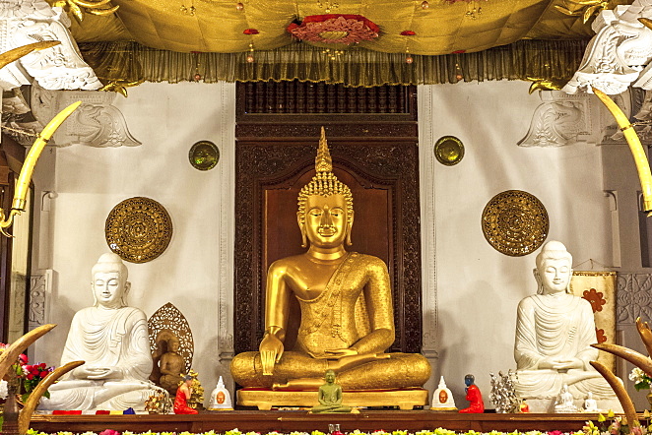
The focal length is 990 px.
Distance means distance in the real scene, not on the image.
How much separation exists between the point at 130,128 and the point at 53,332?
1876mm

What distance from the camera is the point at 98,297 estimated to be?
7439 mm

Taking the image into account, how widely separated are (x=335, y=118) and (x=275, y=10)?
184 cm

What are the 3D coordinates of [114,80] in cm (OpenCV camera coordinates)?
(-167, -108, 782)

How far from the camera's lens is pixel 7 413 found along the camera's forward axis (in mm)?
1947

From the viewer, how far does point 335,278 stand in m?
7.99

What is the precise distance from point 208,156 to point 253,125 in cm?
48

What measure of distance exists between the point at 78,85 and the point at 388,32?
2.35 m

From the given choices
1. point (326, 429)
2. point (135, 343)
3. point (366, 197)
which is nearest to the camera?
point (326, 429)

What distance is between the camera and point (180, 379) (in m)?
7.75

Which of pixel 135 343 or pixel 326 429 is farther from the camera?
pixel 135 343

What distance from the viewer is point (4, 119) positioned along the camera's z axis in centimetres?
794

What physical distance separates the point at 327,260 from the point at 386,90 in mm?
1649

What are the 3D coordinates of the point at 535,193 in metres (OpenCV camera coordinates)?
(1.82, -0.21, 8.65)

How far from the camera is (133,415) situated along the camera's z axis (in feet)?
17.4

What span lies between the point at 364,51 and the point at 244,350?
8.70ft

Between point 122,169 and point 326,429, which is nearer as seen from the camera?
point 326,429

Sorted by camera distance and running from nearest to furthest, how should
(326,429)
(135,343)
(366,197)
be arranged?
1. (326,429)
2. (135,343)
3. (366,197)

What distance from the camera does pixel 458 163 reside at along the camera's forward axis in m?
8.70

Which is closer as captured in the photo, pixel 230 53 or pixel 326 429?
pixel 326 429

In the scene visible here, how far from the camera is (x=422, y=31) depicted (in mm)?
7355

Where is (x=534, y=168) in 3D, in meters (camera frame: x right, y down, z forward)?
(1.82, -0.43, 8.69)

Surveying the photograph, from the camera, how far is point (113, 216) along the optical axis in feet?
28.1
